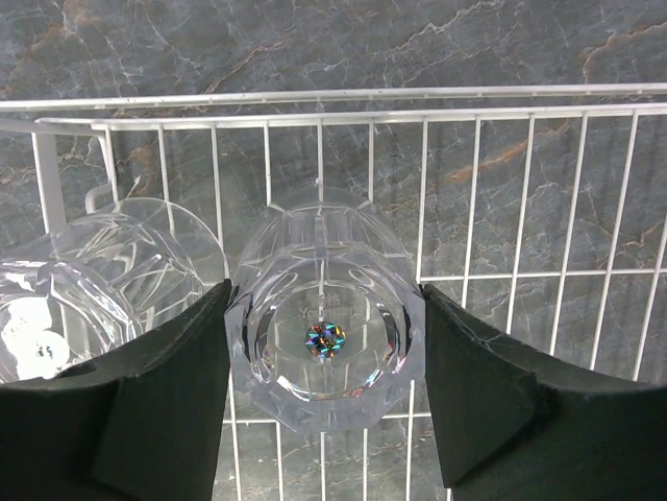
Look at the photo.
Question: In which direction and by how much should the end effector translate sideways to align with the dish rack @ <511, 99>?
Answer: Roughly 10.9cm right.

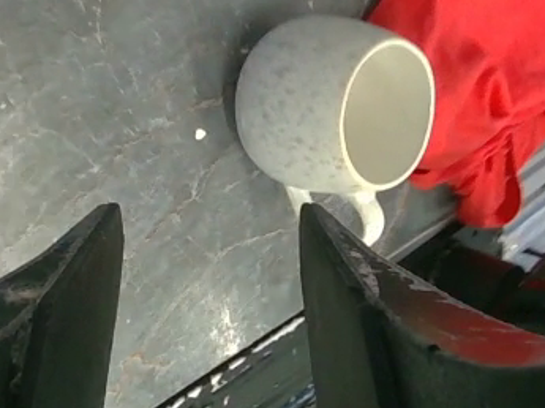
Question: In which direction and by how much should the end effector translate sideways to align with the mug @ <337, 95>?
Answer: Roughly 5.9cm right.

